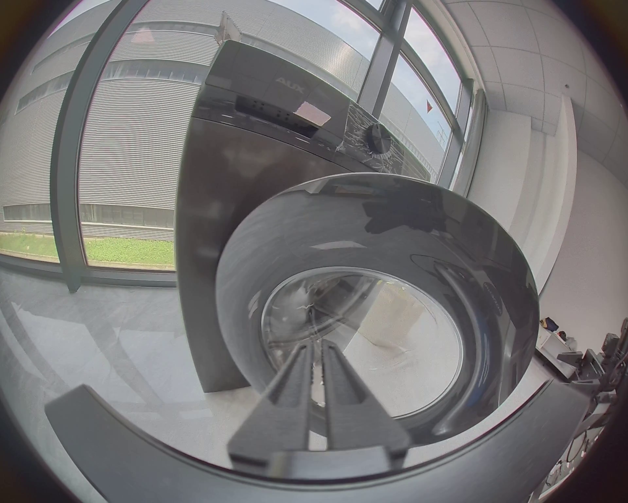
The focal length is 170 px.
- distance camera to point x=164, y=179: 597 mm
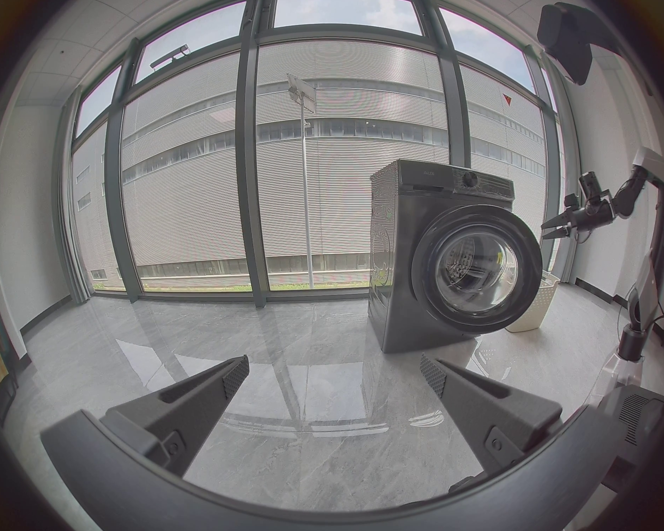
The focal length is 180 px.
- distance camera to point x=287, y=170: 1132 mm
